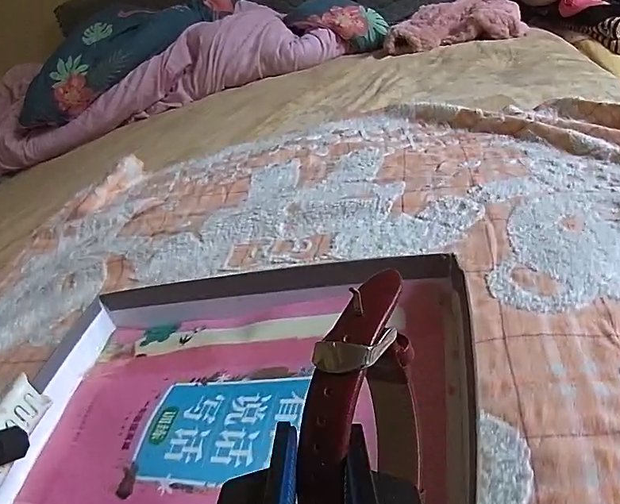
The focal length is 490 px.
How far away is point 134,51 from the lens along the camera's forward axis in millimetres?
1420

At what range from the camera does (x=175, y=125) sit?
121.1cm

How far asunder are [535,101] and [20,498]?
2.716 feet

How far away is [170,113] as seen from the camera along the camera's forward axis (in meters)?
1.42

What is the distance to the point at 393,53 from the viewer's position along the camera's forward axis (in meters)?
1.31

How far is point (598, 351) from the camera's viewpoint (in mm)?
256

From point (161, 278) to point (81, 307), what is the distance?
9.6cm

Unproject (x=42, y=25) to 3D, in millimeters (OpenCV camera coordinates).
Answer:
(-1461, -1309, 2204)

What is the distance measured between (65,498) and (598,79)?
3.243 feet

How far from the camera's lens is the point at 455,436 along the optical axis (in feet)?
0.78

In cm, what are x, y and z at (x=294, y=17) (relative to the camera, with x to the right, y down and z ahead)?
(-5.0, -76.4, 145.0)

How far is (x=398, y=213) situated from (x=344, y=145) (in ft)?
0.79

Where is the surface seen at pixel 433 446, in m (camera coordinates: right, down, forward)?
(0.065, 0.100, 0.235)

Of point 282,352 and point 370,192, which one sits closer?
point 282,352

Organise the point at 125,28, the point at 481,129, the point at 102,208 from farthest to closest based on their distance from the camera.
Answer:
1. the point at 125,28
2. the point at 102,208
3. the point at 481,129

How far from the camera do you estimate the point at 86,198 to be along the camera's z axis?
0.77 meters

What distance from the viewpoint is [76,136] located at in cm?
145.8

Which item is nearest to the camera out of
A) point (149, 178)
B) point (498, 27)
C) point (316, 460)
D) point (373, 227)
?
point (316, 460)

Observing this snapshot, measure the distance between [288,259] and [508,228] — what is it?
0.658 ft

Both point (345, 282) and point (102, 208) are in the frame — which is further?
point (102, 208)

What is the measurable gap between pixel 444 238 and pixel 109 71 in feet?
4.49

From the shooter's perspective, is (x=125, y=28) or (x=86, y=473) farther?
(x=125, y=28)

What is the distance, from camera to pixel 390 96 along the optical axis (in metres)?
0.89
